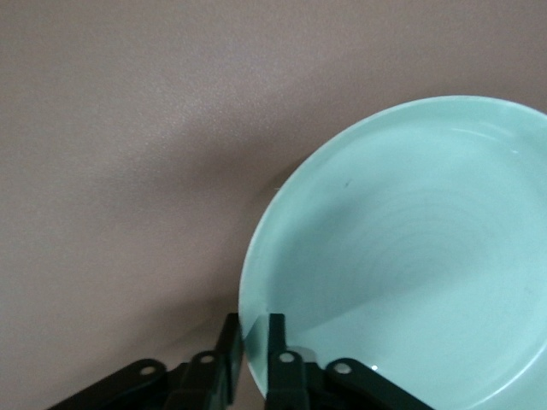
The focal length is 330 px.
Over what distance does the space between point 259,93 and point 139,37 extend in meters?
0.054

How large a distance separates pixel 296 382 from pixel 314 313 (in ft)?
0.233

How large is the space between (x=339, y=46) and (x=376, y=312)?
5.15 inches

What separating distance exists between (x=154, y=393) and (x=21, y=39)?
5.68 inches

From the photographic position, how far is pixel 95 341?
0.524ft

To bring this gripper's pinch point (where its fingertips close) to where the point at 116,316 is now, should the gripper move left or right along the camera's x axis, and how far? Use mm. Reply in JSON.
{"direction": "left", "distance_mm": 66}

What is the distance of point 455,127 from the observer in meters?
0.152

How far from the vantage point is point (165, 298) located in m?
0.158

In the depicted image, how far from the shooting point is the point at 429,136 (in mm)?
153

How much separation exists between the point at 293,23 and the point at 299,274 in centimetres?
11.4

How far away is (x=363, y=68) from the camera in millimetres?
143

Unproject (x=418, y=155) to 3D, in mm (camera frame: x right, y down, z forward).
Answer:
(67, -25, 155)

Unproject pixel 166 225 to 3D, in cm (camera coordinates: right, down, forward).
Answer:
(-5.0, 0.7, 15.1)

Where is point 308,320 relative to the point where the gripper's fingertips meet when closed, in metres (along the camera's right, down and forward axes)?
(0.027, -0.005, 0.006)

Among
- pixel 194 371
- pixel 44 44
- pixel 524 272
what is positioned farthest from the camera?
pixel 524 272

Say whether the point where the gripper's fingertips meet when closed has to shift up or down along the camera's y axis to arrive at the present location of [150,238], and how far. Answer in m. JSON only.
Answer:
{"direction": "up", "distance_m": 0.048}

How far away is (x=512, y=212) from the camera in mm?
168

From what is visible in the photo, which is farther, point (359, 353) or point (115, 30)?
point (359, 353)

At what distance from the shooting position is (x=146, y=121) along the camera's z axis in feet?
0.463

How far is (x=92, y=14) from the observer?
13.2 centimetres

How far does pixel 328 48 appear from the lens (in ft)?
0.461

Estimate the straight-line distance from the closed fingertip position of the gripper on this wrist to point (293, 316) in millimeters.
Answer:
21

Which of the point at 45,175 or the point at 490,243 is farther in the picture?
the point at 490,243

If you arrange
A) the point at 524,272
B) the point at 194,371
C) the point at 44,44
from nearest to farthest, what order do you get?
the point at 194,371
the point at 44,44
the point at 524,272

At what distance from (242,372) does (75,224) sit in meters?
0.109

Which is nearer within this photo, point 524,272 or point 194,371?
point 194,371

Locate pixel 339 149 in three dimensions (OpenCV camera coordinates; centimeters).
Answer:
(2.8, -2.6, 14.8)
